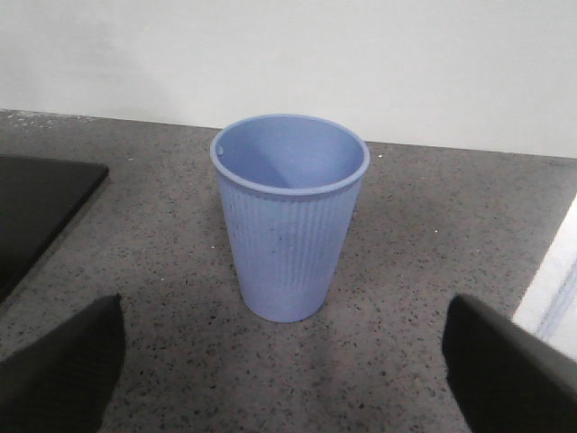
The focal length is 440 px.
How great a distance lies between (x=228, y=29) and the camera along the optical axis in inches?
16.24

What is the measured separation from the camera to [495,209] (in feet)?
1.252

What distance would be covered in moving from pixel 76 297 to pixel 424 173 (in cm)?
31.0

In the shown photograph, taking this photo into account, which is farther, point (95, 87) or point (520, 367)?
point (95, 87)

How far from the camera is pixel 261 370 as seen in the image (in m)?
0.246

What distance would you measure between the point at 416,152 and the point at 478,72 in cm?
9.1

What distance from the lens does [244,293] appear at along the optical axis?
270 mm

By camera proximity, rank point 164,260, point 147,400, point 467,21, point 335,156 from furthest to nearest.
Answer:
point 467,21 → point 164,260 → point 335,156 → point 147,400

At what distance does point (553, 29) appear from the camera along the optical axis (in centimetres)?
38.4

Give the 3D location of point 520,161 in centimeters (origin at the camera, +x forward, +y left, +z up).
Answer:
(44.7, -23.4, 4.4)

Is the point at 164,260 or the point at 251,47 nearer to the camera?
the point at 164,260

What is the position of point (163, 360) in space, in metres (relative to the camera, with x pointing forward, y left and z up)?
(0.248, 0.068, -0.086)

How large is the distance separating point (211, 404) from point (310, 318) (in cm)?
7.8

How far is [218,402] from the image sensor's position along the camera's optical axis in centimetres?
23.0

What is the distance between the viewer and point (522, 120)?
438 mm

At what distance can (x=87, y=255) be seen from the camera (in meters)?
0.314

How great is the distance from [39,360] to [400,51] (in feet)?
1.306

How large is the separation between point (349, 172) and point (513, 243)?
0.181 meters

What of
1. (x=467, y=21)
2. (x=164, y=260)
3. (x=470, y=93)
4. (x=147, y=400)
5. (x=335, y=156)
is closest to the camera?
(x=147, y=400)

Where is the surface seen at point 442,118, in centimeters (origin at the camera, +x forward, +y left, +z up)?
(44.5, -15.6, 8.7)

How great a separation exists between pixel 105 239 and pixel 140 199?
2.06 inches

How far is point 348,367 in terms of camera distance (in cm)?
25.0

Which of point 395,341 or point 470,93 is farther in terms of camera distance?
point 470,93
